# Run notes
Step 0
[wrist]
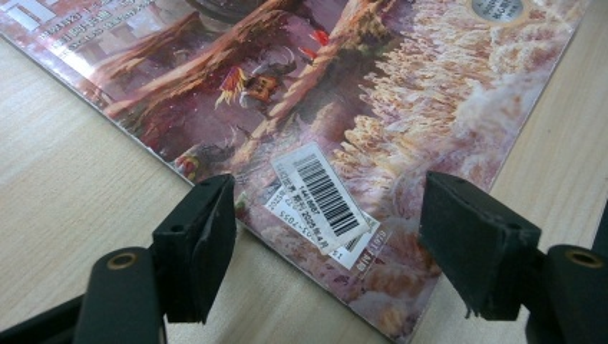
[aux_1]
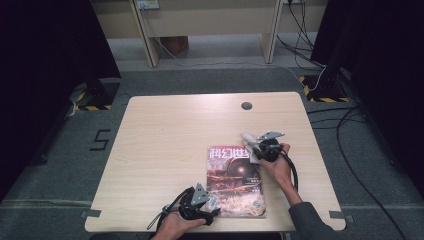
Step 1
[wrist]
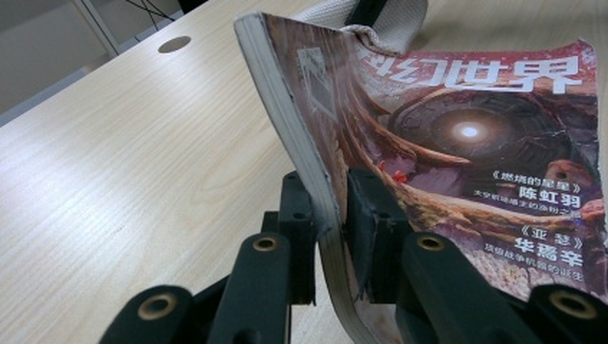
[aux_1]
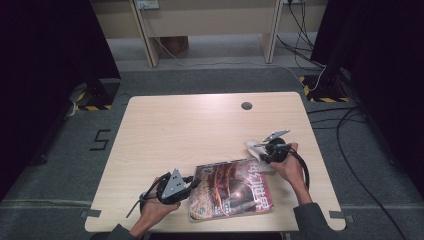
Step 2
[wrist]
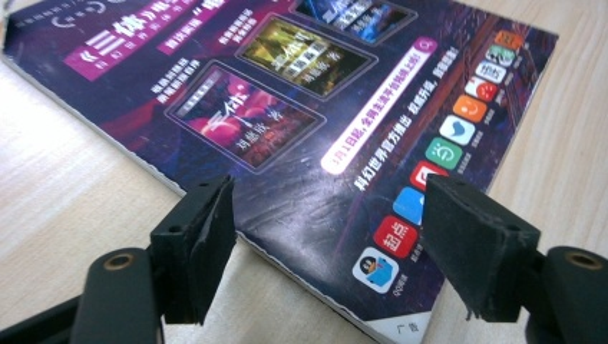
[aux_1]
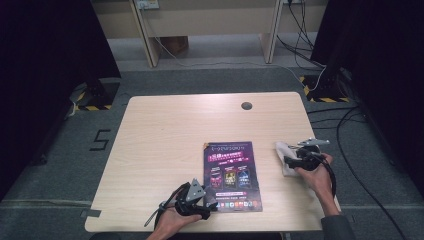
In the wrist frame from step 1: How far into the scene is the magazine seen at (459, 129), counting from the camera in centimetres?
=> 20.8 cm
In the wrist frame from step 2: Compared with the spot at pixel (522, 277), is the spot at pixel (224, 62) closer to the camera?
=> no
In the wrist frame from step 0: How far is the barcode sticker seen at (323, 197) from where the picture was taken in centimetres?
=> 11.5 cm
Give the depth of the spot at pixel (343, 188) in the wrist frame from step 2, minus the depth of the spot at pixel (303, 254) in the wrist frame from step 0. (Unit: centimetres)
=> 2.3 cm
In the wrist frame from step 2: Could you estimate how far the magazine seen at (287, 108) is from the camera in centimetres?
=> 14.9 cm
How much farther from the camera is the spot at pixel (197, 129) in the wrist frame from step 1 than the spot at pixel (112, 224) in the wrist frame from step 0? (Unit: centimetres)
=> 17.0 cm
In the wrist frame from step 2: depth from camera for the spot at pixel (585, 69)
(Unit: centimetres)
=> 16.6 cm
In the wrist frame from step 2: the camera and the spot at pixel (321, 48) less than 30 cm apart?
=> yes
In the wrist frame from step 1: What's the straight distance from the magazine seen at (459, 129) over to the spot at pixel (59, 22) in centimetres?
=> 165.8 cm
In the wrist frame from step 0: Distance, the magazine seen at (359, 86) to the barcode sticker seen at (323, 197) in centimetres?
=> 5.6 cm
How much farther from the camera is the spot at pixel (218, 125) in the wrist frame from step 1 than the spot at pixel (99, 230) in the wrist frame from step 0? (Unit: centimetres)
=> 16.8 cm
